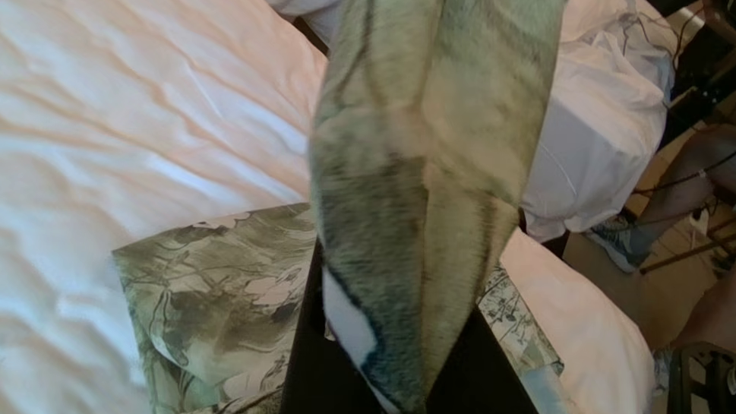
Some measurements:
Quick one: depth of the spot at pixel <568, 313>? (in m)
Depth: 0.523 meters.
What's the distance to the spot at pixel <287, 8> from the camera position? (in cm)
I'd estimate 93.9 centimeters.
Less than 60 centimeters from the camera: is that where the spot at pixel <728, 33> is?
no
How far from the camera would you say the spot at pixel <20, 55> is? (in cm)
Close to 40.6 centimeters.
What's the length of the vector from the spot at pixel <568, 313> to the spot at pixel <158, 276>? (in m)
Somewhere around 0.405 meters.
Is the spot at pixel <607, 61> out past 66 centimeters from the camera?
yes
